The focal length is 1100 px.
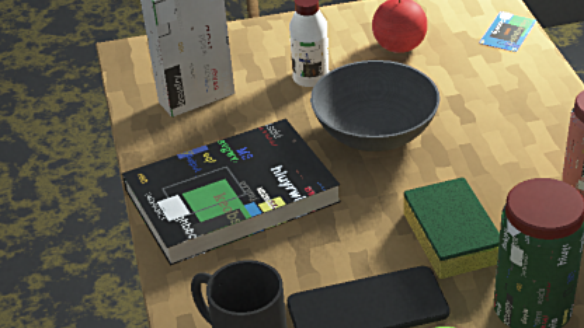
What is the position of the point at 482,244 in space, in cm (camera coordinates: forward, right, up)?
(113.5, 19.8, -8.4)

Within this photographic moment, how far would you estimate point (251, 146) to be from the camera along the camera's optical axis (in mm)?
1294

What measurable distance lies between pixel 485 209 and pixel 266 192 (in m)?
0.246

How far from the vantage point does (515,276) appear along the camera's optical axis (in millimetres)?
1034

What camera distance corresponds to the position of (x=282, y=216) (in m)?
1.223

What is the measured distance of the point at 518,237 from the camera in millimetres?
1005

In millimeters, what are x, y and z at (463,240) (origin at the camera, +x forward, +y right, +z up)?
(1141, 180, -80)

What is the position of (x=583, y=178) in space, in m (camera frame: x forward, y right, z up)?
(1.208, 0.324, -0.016)

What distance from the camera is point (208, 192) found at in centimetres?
123.5

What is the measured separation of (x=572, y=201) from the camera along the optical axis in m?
1.011

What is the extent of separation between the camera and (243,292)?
3.491 ft

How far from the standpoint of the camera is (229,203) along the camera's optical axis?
3.997 ft

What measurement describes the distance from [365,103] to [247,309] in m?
0.390

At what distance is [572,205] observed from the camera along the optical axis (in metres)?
1.007

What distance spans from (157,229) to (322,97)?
27.8 cm
